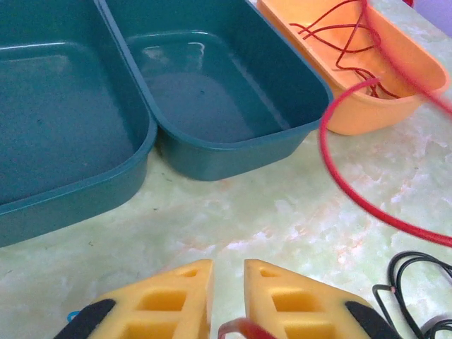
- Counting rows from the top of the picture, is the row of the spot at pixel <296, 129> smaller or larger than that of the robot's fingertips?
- Smaller.
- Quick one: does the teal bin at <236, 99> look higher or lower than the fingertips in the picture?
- Higher.
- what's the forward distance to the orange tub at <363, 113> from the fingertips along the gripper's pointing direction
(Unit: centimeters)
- 20.1 cm.
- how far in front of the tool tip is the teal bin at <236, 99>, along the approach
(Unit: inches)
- 9.5 in.
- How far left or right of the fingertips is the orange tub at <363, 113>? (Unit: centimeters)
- 13.2 cm to the right.
